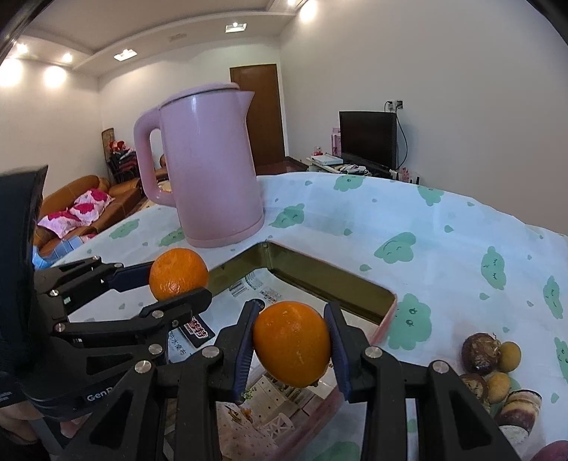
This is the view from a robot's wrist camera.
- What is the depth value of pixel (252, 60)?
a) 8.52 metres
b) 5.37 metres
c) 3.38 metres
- c)
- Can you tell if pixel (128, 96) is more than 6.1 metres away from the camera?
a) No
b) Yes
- a)
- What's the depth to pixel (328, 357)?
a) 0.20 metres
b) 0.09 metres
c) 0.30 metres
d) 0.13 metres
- b)
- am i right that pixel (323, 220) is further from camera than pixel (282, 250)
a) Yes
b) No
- a)
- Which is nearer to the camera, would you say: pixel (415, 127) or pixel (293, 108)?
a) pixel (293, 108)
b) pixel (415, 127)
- b)
